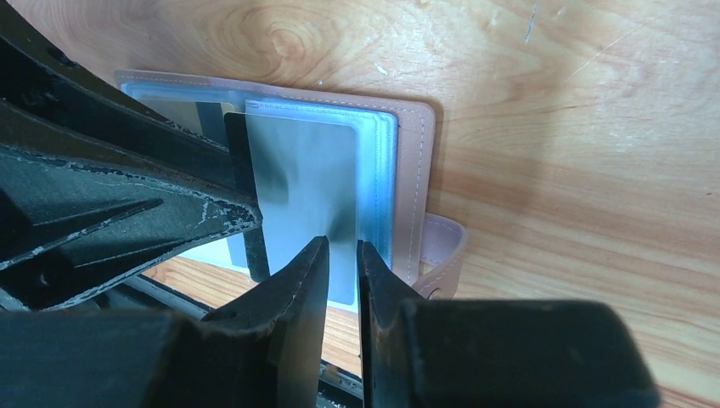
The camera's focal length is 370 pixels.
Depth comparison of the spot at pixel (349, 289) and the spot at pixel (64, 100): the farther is the spot at pixel (349, 289).
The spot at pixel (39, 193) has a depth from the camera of 4.3 inches.
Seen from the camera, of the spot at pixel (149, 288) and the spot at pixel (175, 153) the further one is the spot at pixel (149, 288).
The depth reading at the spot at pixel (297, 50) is 5.2 inches.
